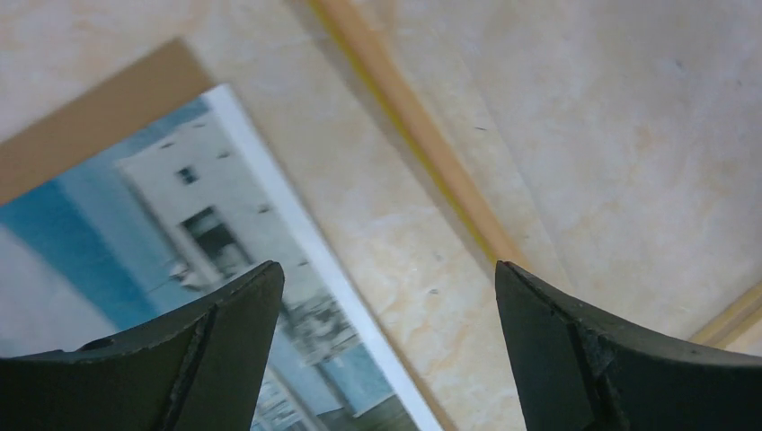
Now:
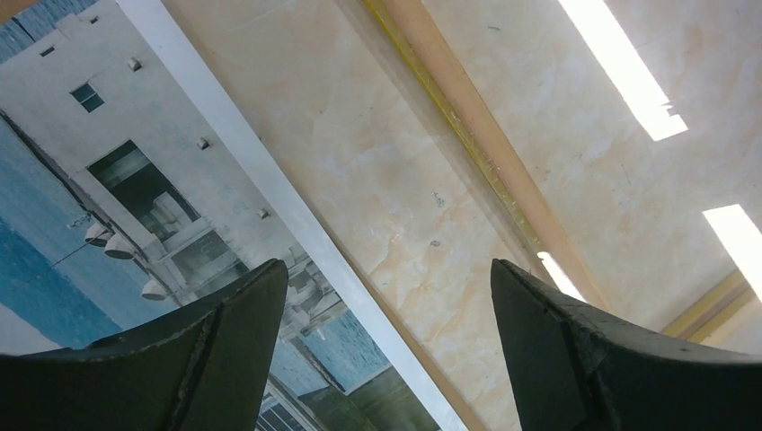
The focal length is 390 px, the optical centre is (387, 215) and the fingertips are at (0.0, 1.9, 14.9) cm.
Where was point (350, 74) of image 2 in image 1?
[372, 161]
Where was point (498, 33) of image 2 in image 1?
[484, 133]
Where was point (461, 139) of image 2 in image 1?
[455, 210]
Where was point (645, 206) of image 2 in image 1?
[613, 268]
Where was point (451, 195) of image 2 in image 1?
[447, 253]
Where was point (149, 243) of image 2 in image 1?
[215, 280]
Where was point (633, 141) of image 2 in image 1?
[598, 214]
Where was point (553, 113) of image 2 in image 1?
[529, 192]
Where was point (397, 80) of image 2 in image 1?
[406, 165]
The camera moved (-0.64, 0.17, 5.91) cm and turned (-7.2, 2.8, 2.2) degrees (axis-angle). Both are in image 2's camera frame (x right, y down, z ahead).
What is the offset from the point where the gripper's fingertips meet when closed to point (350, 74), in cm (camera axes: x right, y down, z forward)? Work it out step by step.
In image 1: (372, 161)
Lens distortion: small
Corrected for the turn = (372, 161) rotated by (7.2, -2.8, -2.2) degrees = (349, 111)
Disparity in y = 111 − 74 = 37 px
Pixels from centre = 111 − 215 = -104 px
Depth = (focal length × move down − pixels from centre × move ahead) / disparity = (390 × 0.17 − (-104) × 5.91) / 37 = (66.3 − (-614.64)) / 37 = 680.94 / 37 = 18.4 cm
Right of the camera = (x − centre x) × depth / focal length = (350 − 387) × 18.4 / 390 = -1.7 cm
Down from the camera = (y − centre y) × depth / focal length = (74 − 215) × 18.4 / 390 = -6.7 cm
Offset = (right, down, depth) − fingertips = (-1.7, -6.7, 18.4) − (0.0, 1.9, 14.9) = (-1.7, -8.6, 3.5) cm
Would the fingertips close on that exact spot? no
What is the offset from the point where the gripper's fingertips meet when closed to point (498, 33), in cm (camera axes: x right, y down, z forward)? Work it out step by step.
In image 1: (484, 133)
Lens distortion: small
Corrected for the turn = (484, 133) rotated by (7.2, -2.8, -2.2) degrees = (463, 78)
Disparity in y = 78 − 33 = 45 px
Pixels from centre = 78 − 215 = -137 px
Depth = (focal length × move down − pixels from centre × move ahead) / disparity = (390 × 0.17 − (-137) × 5.91) / 45 = (66.3 − (-809.67)) / 45 = 875.97 / 45 = 19.5 cm
Right of the camera = (x − centre x) × depth / focal length = (498 − 387) × 19.5 / 390 = 5.5 cm
Down from the camera = (y − centre y) × depth / focal length = (33 − 215) × 19.5 / 390 = -9.1 cm
Offset = (right, down, depth) − fingertips = (5.5, -9.1, 19.5) − (0.0, 1.9, 14.9) = (5.5, -11.0, 4.6) cm
Would the fingertips close on that exact spot? no
